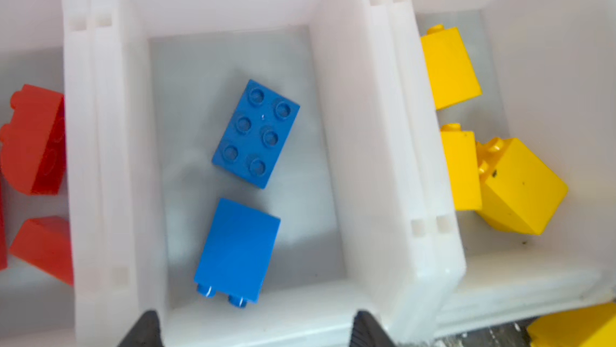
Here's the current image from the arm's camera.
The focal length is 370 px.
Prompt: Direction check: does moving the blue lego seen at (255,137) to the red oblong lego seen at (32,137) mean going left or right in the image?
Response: left

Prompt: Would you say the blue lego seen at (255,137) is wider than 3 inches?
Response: no

